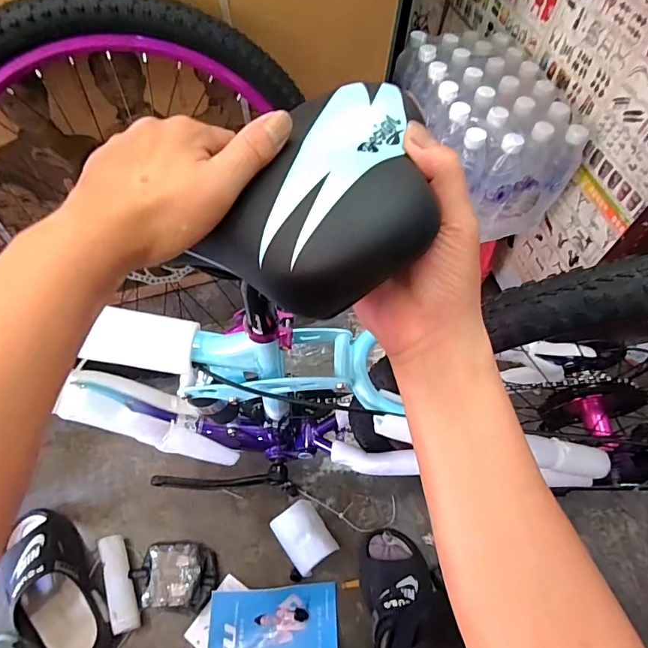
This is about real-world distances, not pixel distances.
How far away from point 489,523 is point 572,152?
71.2cm

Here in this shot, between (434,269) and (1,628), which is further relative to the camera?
(1,628)

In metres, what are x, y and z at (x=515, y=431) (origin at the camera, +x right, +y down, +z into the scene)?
(0.115, 0.065, 0.264)

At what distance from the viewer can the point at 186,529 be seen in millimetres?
805

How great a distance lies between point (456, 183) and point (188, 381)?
1.192 feet

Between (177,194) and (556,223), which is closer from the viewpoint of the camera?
(177,194)

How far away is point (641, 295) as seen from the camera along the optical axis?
0.34m

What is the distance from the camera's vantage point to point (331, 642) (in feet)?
2.30

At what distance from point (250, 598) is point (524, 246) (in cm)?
88.5

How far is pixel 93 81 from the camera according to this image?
25.47 inches

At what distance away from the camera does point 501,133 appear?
2.308 ft

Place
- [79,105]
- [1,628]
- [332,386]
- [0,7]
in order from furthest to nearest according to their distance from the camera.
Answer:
[1,628] > [79,105] > [0,7] > [332,386]

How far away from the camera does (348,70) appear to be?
73.2 centimetres

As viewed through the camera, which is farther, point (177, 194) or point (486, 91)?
point (486, 91)

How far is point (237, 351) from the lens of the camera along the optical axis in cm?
43.9

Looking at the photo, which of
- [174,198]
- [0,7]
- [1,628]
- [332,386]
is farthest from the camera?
[1,628]

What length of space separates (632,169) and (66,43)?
829mm

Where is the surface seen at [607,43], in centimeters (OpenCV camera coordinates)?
(44.6, -44.2, 70.3)

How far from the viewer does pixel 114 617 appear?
69.9cm

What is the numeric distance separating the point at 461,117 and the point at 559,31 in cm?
28.6

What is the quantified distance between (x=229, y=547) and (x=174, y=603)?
0.405ft

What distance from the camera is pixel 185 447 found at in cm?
62.8

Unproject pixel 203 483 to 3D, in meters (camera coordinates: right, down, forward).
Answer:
(-0.179, 0.237, 0.646)
